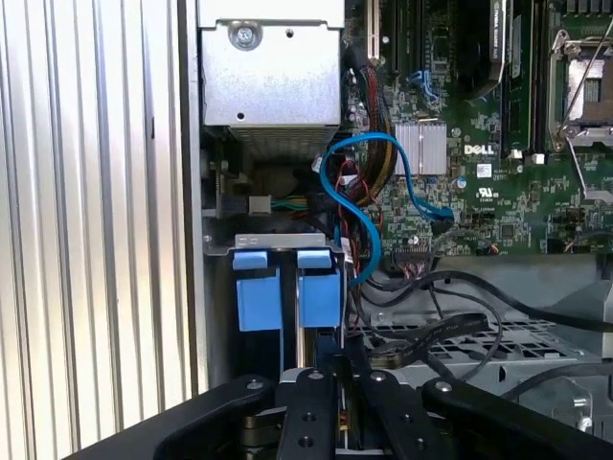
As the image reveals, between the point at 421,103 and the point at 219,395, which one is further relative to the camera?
the point at 421,103

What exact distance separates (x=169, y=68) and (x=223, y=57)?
0.186 metres

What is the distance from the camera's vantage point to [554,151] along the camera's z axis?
1.090 ft

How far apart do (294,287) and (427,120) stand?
0.658 feet

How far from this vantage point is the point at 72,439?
33.1cm

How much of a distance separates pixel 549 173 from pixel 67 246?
42.6 centimetres

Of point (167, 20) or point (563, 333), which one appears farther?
point (167, 20)

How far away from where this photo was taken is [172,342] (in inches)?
13.17

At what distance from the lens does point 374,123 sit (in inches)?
9.96

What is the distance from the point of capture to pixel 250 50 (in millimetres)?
169

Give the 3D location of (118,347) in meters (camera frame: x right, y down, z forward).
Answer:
(-0.165, 0.099, 0.331)

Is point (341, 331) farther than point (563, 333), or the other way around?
point (563, 333)

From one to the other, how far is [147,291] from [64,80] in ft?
0.625

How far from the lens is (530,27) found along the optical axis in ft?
0.999

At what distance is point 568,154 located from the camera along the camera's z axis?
332mm

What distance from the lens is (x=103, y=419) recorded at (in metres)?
0.333

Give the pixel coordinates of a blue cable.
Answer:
(360,218)

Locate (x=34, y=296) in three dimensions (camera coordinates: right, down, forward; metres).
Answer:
(-0.233, 0.053, 0.322)
